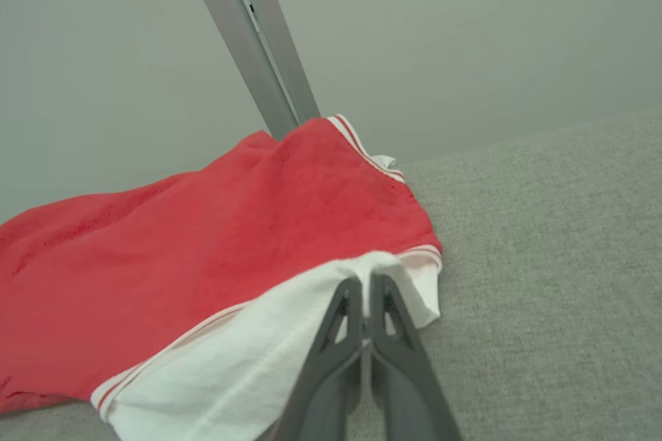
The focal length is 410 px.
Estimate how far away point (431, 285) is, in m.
0.18
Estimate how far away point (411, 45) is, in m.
0.47
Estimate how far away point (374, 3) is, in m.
0.44
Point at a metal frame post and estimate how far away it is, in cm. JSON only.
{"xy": [250, 40], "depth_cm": 48.0}
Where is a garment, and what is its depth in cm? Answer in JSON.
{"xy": [174, 267], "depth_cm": 24.6}
